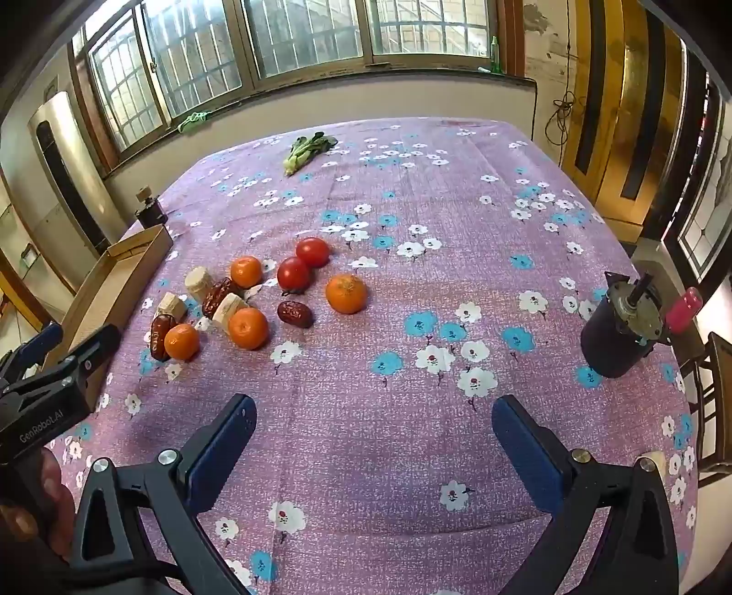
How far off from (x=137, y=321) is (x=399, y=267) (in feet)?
1.07

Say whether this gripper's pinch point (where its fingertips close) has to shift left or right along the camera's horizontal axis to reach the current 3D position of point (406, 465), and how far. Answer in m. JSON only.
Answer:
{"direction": "right", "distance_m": 0.019}

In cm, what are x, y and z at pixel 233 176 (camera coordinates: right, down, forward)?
(-29.5, -29.2, 48.8)

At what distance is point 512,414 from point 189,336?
0.25 metres

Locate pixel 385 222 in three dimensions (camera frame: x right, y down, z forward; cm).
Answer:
(1.3, -10.5, 30.5)

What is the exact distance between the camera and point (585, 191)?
0.98 meters

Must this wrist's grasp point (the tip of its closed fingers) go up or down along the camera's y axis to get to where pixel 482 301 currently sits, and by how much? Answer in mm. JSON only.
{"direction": "up", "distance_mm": 48}

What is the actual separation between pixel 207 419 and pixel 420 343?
0.594 feet

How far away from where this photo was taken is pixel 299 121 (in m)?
1.10

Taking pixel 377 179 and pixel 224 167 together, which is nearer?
pixel 377 179

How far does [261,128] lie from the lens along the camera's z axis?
3.646ft

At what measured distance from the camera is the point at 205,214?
39.9 centimetres

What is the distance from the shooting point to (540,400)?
6.55 inches

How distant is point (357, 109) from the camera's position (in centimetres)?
104.7

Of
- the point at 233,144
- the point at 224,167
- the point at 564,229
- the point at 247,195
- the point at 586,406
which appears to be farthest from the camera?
the point at 233,144

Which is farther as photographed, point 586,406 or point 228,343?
point 228,343

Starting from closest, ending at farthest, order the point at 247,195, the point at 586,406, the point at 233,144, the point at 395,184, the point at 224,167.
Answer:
the point at 586,406 → the point at 395,184 → the point at 247,195 → the point at 224,167 → the point at 233,144

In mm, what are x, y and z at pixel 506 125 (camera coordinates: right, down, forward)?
(327, -468, 518)

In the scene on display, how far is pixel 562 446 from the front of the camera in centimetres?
6.5

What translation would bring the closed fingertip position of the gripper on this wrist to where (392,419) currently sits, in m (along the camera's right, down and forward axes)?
(0.011, 0.032, 0.046)

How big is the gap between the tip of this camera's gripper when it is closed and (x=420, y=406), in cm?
6.3

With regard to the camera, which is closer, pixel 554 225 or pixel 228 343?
pixel 228 343

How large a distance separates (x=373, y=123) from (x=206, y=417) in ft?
2.23

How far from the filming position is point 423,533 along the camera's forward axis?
12.7 centimetres

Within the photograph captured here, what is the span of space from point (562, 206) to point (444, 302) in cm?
24.5

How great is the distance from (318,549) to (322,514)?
0.084 feet

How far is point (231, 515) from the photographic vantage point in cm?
13.9
